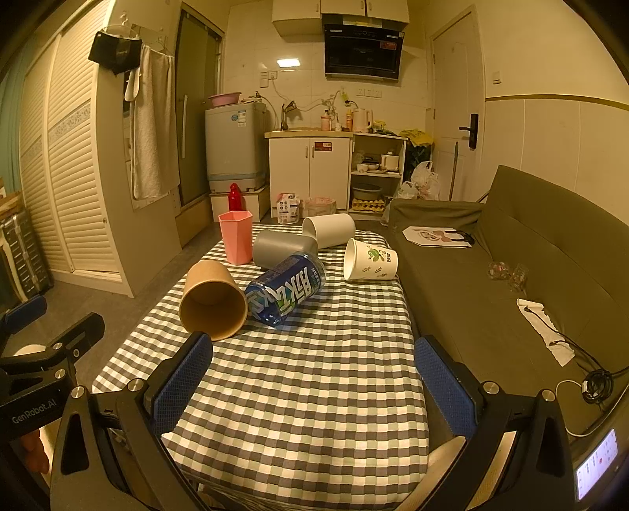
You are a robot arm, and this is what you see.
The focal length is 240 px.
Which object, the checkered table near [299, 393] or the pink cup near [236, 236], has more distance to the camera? the pink cup
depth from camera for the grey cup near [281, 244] about 409 millimetres
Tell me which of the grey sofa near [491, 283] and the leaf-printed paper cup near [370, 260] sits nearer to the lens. the leaf-printed paper cup
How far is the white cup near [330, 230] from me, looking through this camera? about 500 millimetres
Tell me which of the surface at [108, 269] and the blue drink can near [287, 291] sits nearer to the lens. the blue drink can near [287, 291]
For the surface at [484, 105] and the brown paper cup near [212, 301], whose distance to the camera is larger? the surface at [484, 105]
